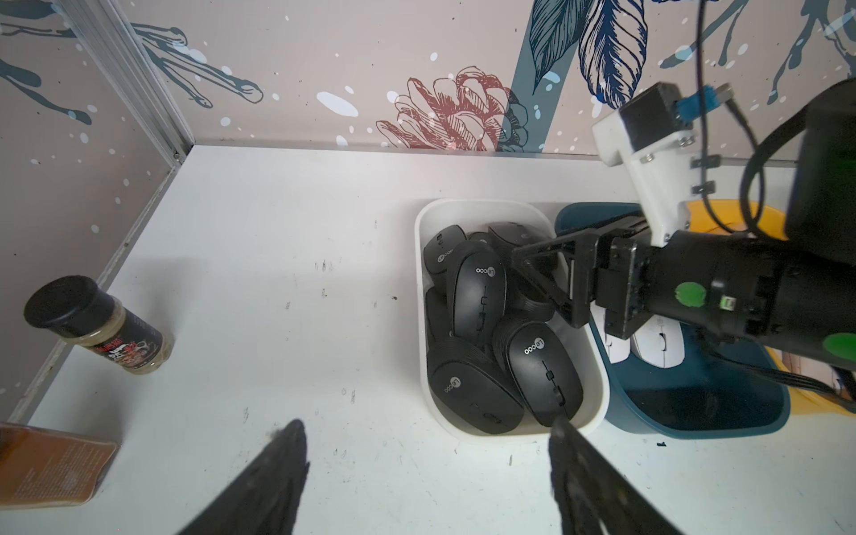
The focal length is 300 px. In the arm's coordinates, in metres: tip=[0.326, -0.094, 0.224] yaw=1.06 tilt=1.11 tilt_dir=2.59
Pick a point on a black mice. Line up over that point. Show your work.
Black mice: pixel (530, 351)
Where the gripper would land: (404, 476)
Gap right in the picture ≈ 0.106 m
Gap up in the picture ≈ 0.082 m
Picture right, in the arm's axes = (cos(yaw), sin(yaw)) = (cos(1.06), sin(1.06)) = (0.489, 0.872)
Picture up, in the arm's axes = (-sin(yaw), cos(yaw)) = (-0.872, 0.489)
Move = gap right · picture right + gap up · picture up = 0.106 · (0.489, 0.872) + 0.082 · (-0.872, 0.489) = (-0.020, 0.133) m
Target = tip + move = (0.326, -0.094) + (-0.020, 0.133) = (0.306, 0.039) m
Length of the move = √((-0.020)² + 0.133²) = 0.134 m
Lined up before the move (within 0.02 m)? 0.134 ≥ 0.02, so no
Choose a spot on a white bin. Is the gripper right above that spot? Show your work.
White bin: pixel (468, 212)
Where the gripper would land: (404, 476)
Gap right in the picture ≈ 0.067 m
Gap up in the picture ≈ 0.257 m
Picture right, in the arm's axes = (cos(yaw), sin(yaw)) = (cos(1.06), sin(1.06)) = (0.489, 0.872)
Picture up, in the arm's axes = (-sin(yaw), cos(yaw)) = (-0.872, 0.489)
Move = gap right · picture right + gap up · picture up = 0.067 · (0.489, 0.872) + 0.257 · (-0.872, 0.489) = (-0.191, 0.184) m
Target = tip + move = (0.326, -0.094) + (-0.191, 0.184) = (0.135, 0.090) m
Length of the move = √((-0.191)² + 0.184²) = 0.265 m
Lined up (within 0.02 m)? 0.265 ≥ 0.02, so no
